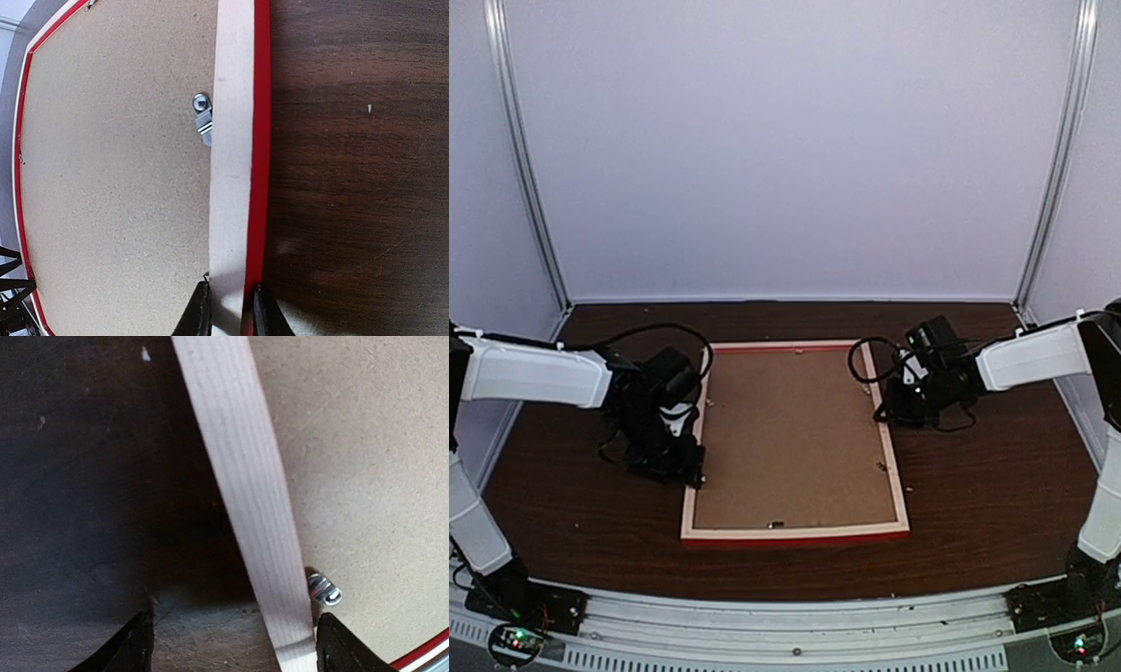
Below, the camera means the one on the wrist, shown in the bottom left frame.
To touch the pale rail @ <234, 435>, the robot must shift its gripper 0.1 cm to the left, 7.2 cm up and 0.3 cm forward.
